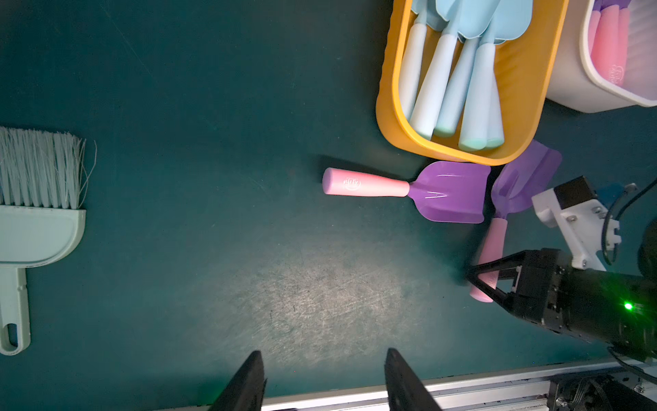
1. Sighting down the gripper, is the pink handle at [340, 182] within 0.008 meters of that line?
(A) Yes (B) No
(B) No
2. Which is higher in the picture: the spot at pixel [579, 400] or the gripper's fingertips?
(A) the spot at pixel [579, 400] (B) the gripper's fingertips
(B) the gripper's fingertips
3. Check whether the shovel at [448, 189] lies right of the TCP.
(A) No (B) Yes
(B) Yes
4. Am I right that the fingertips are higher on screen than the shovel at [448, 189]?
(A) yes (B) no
(B) no
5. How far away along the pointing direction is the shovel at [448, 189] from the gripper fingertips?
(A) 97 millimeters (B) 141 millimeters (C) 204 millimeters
(C) 204 millimeters
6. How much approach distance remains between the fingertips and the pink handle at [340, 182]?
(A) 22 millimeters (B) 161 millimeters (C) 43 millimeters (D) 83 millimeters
(B) 161 millimeters
